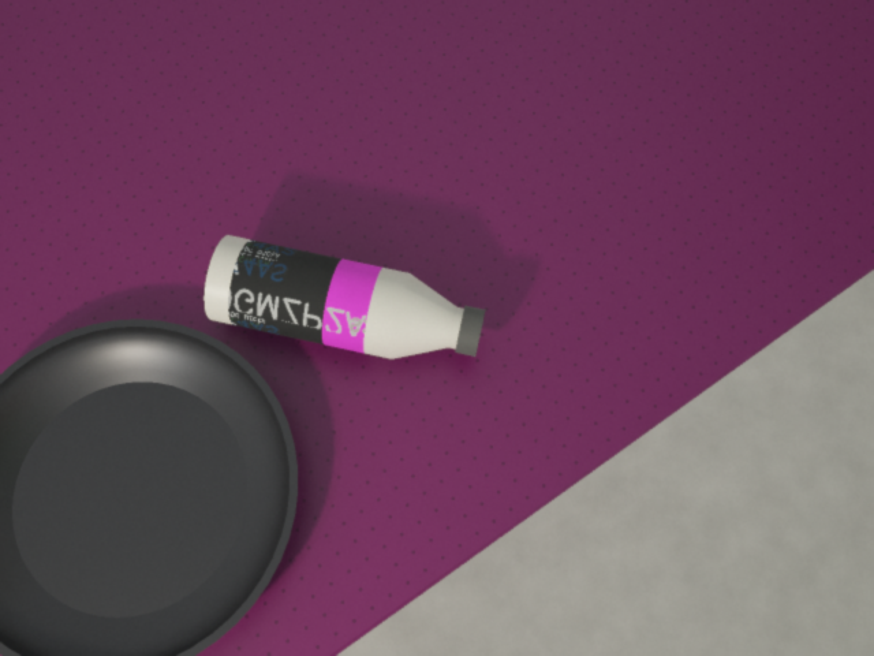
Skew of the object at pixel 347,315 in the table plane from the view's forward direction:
80°
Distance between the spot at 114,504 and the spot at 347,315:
18.6 centimetres
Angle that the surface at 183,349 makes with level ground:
41°
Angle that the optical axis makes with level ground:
72°
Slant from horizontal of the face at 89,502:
0°
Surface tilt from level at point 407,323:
34°
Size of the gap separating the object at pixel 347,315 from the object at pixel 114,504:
1.0 centimetres
